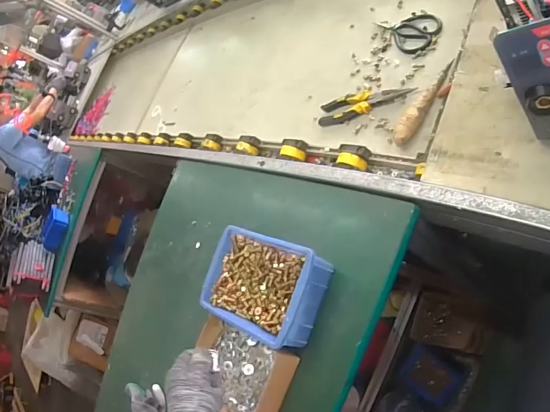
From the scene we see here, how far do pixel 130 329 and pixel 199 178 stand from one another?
0.365 meters

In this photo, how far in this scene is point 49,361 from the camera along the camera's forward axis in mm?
1919

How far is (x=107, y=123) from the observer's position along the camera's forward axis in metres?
1.854

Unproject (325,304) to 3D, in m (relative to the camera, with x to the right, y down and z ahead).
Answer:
(0.067, 0.131, 0.553)

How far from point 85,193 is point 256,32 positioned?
908 mm

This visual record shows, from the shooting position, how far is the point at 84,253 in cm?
186.8

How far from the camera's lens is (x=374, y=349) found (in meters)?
1.213

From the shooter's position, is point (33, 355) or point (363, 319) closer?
point (363, 319)

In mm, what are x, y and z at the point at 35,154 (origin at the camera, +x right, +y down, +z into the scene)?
(-1419, -346, 2230)

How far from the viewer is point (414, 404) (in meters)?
0.990

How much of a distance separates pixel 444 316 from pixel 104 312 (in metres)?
1.295

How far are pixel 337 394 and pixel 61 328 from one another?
6.380 feet

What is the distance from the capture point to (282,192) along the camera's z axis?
710 mm

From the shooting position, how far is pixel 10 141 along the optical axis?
1906 mm

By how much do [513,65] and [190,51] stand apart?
1313mm

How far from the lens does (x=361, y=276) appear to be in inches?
21.18

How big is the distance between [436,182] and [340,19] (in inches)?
22.24

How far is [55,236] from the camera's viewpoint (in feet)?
4.921

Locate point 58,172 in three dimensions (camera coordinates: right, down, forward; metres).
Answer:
(-0.980, -0.175, 1.752)
